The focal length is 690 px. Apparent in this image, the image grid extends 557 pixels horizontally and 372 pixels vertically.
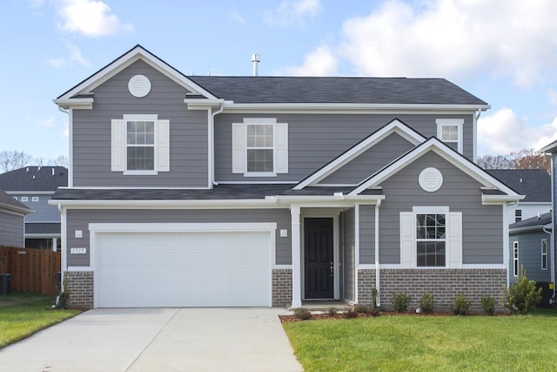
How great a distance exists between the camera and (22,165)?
7975cm

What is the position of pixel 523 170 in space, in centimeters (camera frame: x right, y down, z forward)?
(1576, -101, 4428)

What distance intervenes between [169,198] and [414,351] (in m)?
9.16

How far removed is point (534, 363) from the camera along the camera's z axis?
32.8 feet

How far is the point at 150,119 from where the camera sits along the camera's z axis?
757 inches

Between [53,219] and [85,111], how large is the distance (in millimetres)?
25821

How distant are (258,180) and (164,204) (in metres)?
3.16

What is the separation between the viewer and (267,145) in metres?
20.4

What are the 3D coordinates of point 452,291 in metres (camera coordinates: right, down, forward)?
(4.30, 2.61, 17.03)

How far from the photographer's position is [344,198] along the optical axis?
16.9m

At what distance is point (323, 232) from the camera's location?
65.4ft

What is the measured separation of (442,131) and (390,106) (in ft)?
5.92

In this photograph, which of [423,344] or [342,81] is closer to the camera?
[423,344]

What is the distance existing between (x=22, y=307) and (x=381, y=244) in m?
9.70

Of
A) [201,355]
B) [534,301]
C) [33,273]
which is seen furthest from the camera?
[33,273]

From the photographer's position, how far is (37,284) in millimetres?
24109

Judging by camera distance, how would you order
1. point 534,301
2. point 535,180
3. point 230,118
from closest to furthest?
1. point 534,301
2. point 230,118
3. point 535,180

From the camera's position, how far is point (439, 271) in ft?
56.0

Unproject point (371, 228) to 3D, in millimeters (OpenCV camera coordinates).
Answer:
(2298, 1057, 17062)

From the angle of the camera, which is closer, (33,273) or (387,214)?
(387,214)

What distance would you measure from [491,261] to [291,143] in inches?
262

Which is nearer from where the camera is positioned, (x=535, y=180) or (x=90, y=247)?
(x=90, y=247)

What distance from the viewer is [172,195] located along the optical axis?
60.5 feet
